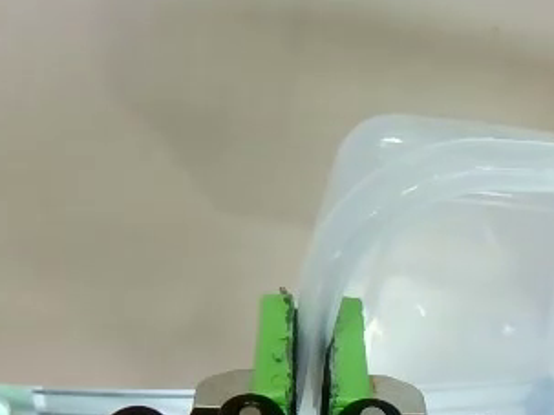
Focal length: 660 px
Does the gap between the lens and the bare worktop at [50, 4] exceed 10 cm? yes
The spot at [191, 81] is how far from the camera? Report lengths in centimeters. 30.8 cm.
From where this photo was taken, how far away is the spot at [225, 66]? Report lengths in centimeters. About 30.6 cm from the camera.
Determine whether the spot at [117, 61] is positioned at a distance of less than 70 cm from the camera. yes
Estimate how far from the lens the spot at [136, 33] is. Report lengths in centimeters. Depth: 29.5 cm.
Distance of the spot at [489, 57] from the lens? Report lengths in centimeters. I'd estimate 31.6 cm.
